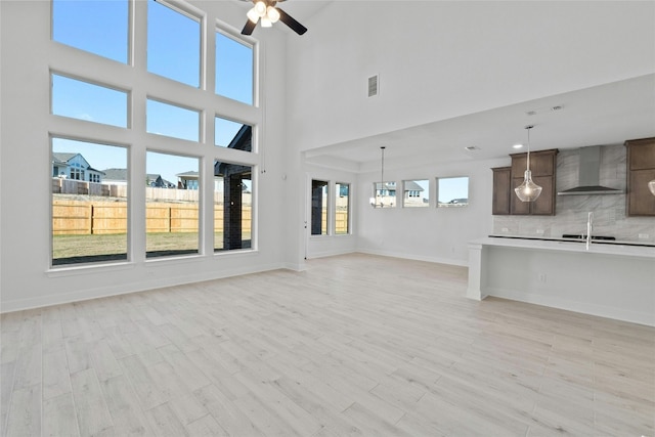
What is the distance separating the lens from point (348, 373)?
2.31 meters

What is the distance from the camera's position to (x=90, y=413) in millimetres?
1805

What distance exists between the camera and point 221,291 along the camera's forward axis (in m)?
4.72

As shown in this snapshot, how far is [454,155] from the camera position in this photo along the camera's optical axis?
7527 mm

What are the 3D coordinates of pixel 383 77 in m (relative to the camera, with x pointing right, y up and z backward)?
(0.97, 2.47, -4.79)

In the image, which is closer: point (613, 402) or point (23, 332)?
point (613, 402)

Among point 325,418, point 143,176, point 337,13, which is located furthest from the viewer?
point 337,13

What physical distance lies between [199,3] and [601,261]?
8.02 meters

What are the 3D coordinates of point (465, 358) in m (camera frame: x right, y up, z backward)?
(1.29, -1.31, -2.56)

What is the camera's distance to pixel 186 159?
17.6 ft

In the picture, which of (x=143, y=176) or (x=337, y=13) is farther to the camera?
(x=337, y=13)

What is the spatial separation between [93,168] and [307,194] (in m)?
5.24

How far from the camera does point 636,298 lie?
3.55 metres

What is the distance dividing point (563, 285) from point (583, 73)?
2.85m

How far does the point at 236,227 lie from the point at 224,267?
3.13 ft

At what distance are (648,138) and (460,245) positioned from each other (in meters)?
4.02

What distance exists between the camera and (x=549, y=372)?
2.36 metres

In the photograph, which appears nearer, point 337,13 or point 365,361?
point 365,361

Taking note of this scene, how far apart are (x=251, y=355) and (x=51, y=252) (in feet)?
12.1

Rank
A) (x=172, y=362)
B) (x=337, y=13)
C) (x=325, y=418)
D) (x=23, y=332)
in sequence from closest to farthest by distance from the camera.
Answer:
(x=325, y=418) < (x=172, y=362) < (x=23, y=332) < (x=337, y=13)

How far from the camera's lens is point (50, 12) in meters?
3.88

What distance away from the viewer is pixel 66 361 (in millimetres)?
2445

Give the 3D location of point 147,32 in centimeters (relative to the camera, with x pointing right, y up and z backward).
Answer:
(-313, 325, -478)
